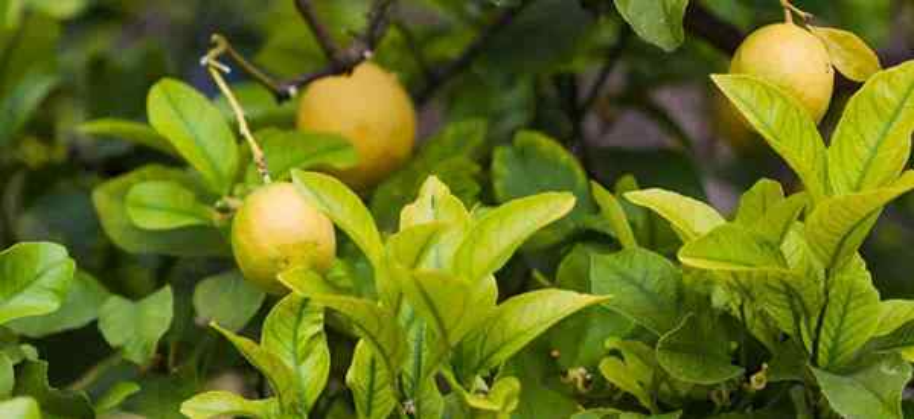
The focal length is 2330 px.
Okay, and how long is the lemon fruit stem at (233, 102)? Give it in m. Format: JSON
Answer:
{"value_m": 0.09}
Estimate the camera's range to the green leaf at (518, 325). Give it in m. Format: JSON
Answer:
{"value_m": 1.05}
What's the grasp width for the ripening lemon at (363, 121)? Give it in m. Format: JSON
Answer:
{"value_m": 0.06}
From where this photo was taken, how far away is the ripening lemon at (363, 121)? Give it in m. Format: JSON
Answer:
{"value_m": 1.32}
